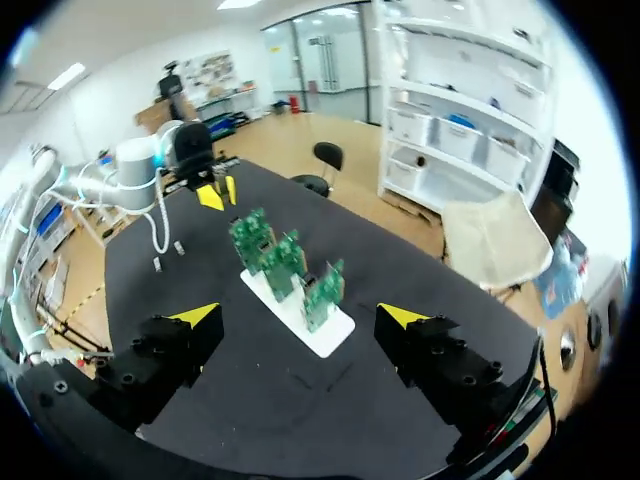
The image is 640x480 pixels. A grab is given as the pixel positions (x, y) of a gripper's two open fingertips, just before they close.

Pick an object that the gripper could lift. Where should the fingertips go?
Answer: [[299, 316], [346, 265]]

